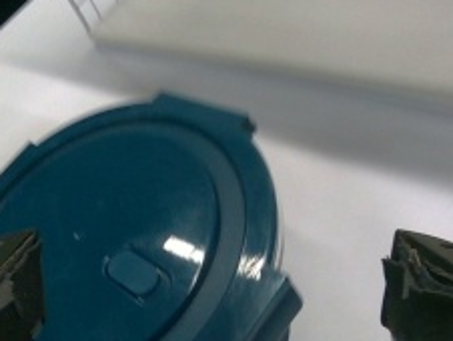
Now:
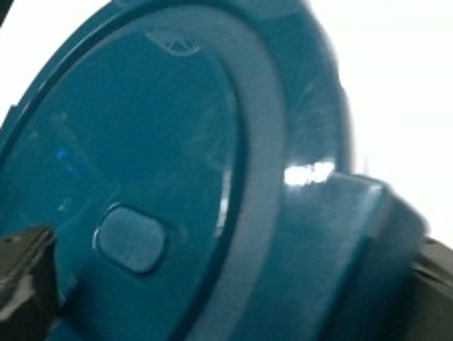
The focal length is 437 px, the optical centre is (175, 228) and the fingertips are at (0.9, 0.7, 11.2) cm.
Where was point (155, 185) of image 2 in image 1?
[155, 242]
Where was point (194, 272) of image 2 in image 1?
[176, 301]
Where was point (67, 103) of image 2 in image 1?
[75, 164]
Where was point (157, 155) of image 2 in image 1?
[157, 224]
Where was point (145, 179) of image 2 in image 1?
[148, 236]
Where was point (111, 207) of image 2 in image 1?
[122, 248]
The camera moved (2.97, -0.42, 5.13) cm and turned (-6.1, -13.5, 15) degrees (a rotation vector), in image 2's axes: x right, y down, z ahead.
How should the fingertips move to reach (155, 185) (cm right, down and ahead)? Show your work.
Match in image 1: (155, 242)
Lens distortion: small
Corrected for the turn = (155, 242) rotated by (6.1, 13.5, -15) degrees = (256, 187)
Shift in x = 256 - 155 = 101 px
Pixels from centre = 256 - 175 = 81 px
Depth = (focal length * move right - pixels from centre * move ahead) / shift = (437 * 2.97 - 81 * 5.13) / 101 = (1297.89 - 415.53) / 101 = 882.36 / 101 = 8.7 cm
Right of the camera = (x - centre x) * depth / focal length = (155 - 175) * 8.7 / 437 = -0.4 cm
Down from the camera = (y - centre y) * depth / focal length = (185 - 228) * 8.7 / 437 = -0.9 cm
Offset = (right, down, depth) - fingertips = (-0.4, -0.9, 8.7) - (0.9, 0.7, 11.2) = (-1.3, -1.6, -2.5) cm
Is that point where the fingertips would close? no
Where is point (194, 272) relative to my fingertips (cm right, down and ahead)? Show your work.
Match in image 1: (176, 301)
Lens distortion: small
Corrected for the turn = (176, 301) rotated by (6.1, 13.5, -15) degrees = (293, 239)
Shift in x = 293 - 194 = 99 px
Pixels from centre = 293 - 175 = 118 px
Depth = (focal length * move right - pixels from centre * move ahead) / shift = (437 * 2.97 - 118 * 5.13) / 99 = (1297.89 - 605.34) / 99 = 692.55 / 99 = 7.0 cm
Right of the camera = (x - centre x) * depth / focal length = (194 - 175) * 7.0 / 437 = 0.3 cm
Down from the camera = (y - centre y) * depth / focal length = (272 - 228) * 7.0 / 437 = 0.7 cm
Offset = (right, down, depth) - fingertips = (0.3, 0.7, 7.0) - (0.9, 0.7, 11.2) = (-0.6, 0.0, -4.2) cm
Is that point where the fingertips would close? maybe
